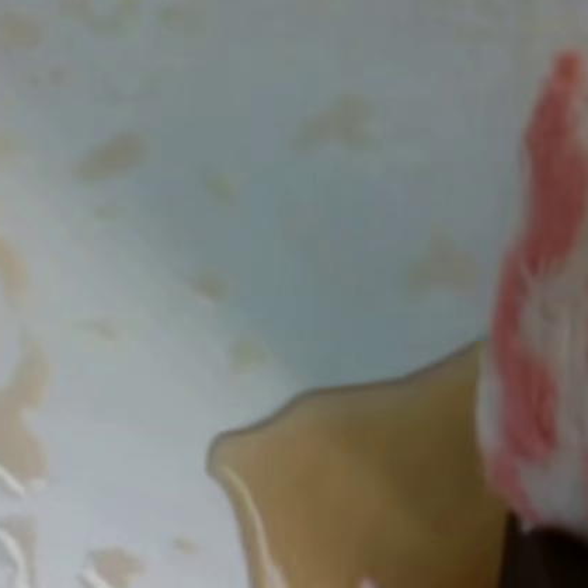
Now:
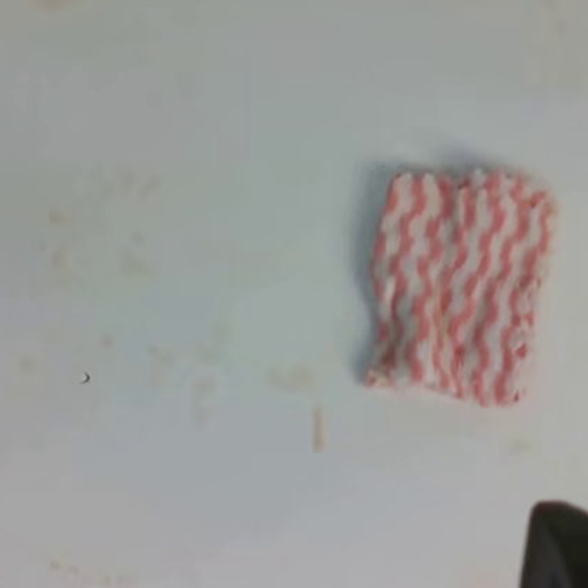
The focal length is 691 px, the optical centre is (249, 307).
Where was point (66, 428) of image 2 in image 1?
out of view
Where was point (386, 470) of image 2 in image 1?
out of view
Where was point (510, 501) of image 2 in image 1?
out of view
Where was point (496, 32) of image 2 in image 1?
out of view
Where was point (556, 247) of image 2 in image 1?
out of view
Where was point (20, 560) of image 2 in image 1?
out of view
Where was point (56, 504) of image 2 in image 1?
out of view
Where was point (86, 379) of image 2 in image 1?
out of view
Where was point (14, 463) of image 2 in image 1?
out of view
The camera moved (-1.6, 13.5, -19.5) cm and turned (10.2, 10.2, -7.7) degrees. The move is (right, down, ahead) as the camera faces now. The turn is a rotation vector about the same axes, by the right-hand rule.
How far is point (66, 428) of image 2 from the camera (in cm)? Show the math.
In image 1: out of view, so can't triangulate
Depth by eye: about 32.4 cm
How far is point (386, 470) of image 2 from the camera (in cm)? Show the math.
In image 1: out of view, so can't triangulate
Depth by eye: about 31.6 cm
